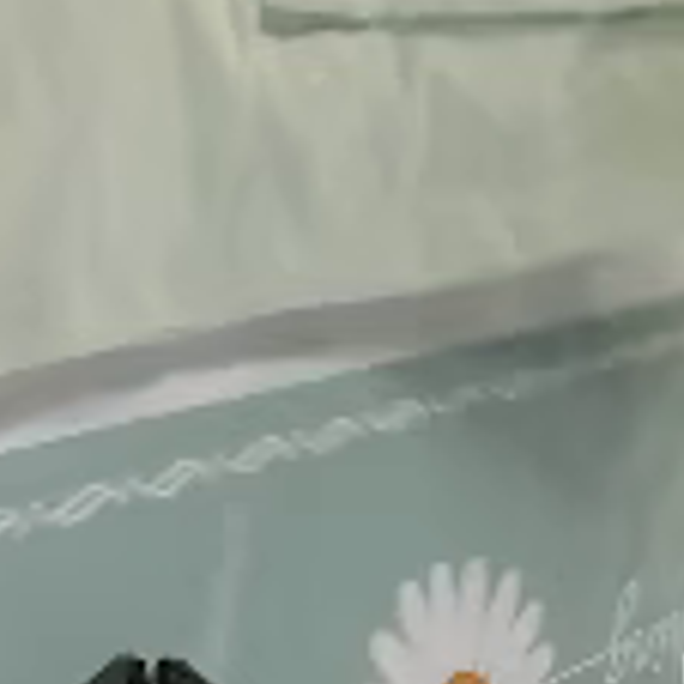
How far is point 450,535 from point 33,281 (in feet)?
0.641

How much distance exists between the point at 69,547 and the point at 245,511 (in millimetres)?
69

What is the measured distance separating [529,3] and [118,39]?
0.206 metres

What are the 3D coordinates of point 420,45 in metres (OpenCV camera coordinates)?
(0.026, -0.101, 0.517)

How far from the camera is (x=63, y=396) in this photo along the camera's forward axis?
38.9 cm

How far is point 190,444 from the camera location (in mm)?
423

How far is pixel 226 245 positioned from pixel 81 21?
0.079m

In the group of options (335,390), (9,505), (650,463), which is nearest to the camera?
(9,505)

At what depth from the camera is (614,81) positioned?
609 millimetres

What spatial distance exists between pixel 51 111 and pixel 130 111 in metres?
0.028

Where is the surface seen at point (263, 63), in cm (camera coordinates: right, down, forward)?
(-2.5, -8.5, 45.8)

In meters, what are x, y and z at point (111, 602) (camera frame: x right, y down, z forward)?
(-0.063, 0.072, 0.396)

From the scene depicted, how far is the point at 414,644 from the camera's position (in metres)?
0.494

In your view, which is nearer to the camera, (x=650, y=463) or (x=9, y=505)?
(x=9, y=505)

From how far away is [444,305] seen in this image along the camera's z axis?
20.45 inches

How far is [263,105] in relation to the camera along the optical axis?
17.97 inches

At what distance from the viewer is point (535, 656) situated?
54.7 cm

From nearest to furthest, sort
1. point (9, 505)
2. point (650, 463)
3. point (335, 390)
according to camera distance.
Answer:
point (9, 505) → point (335, 390) → point (650, 463)

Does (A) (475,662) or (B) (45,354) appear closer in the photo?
(B) (45,354)

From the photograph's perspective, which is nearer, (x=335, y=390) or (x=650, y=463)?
(x=335, y=390)

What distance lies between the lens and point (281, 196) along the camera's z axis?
460mm

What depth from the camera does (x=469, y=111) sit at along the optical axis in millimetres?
537

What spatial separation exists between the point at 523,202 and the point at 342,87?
10.5cm
